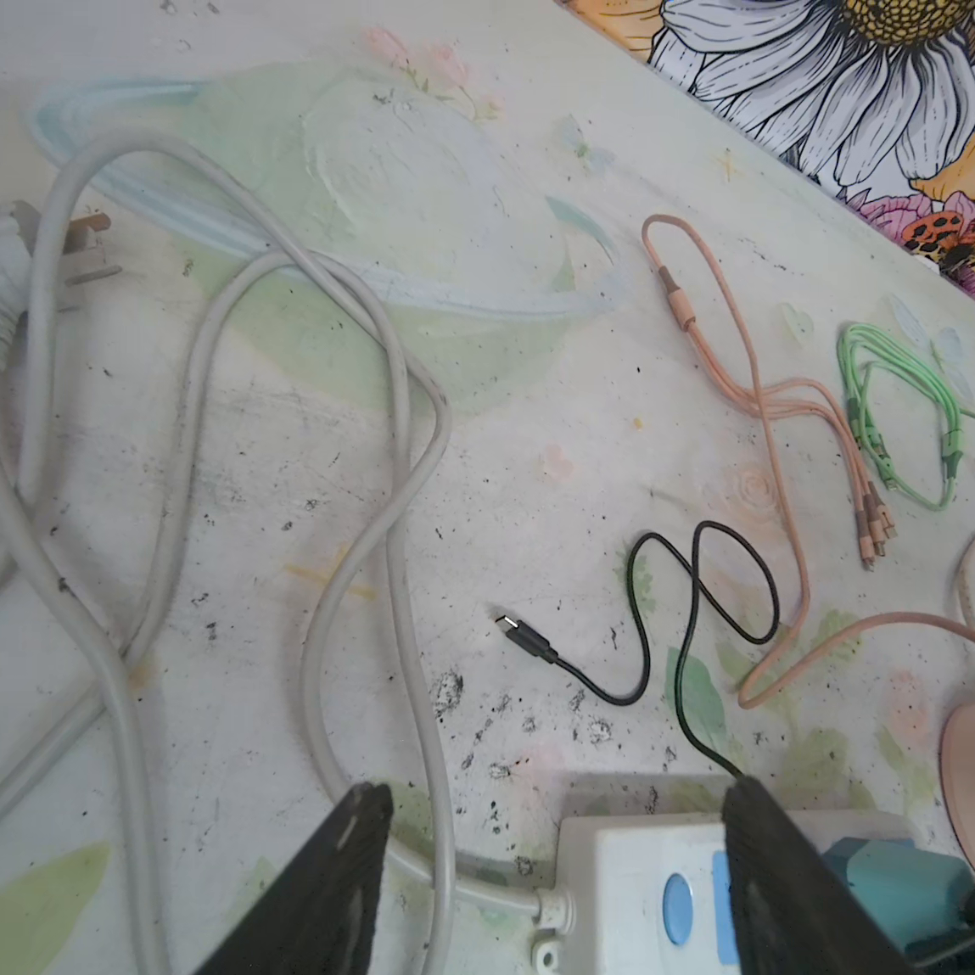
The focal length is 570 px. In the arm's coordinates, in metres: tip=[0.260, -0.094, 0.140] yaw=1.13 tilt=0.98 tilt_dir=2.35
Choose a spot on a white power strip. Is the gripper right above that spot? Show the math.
White power strip: at (643, 945)
Spot straight below the gripper: (381, 797)
Gap right in the image ≈ 0.088 m
Gap up in the image ≈ -0.044 m
Image right, in the arm's axes = (cos(yaw), sin(yaw)) = (cos(1.13), sin(1.13)) = (0.427, 0.904)
Image up, in the arm's axes = (-sin(yaw), cos(yaw)) = (-0.904, 0.427)
Move = gap right × image right + gap up × image up = 0.088 × (0.427, 0.904) + (-0.044) × (-0.904, 0.427) = (0.077, 0.061) m
Target = tip + move = (0.260, -0.094) + (0.077, 0.061) = (0.337, -0.033) m
Length of the move = √(0.077² + 0.061²) = 0.098 m
Lined up (within 0.02 m)? 0.098 ≥ 0.02, so no
